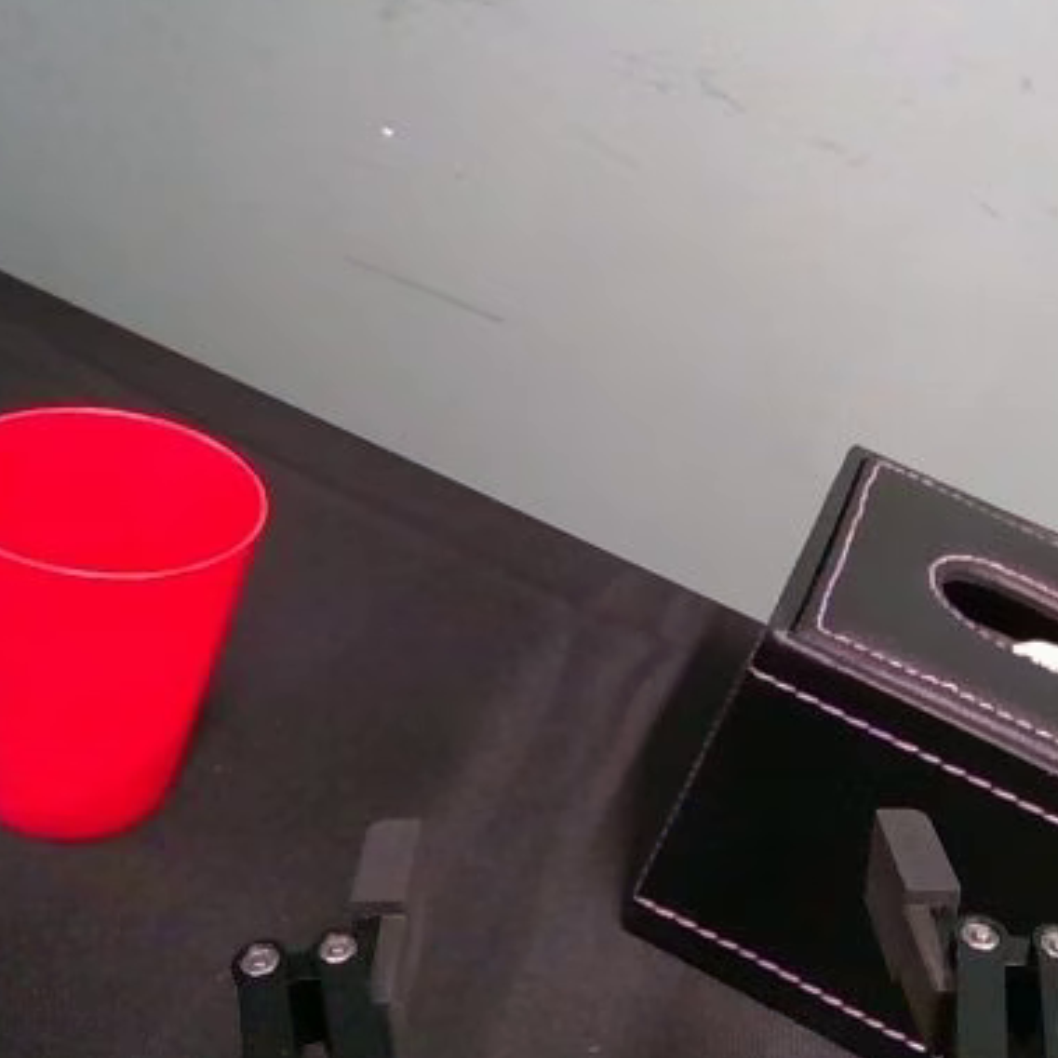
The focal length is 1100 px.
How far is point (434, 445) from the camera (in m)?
0.777
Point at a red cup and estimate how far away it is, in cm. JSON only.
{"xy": [96, 618], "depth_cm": 20.3}
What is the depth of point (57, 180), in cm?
78.5
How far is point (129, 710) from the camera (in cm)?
22.2
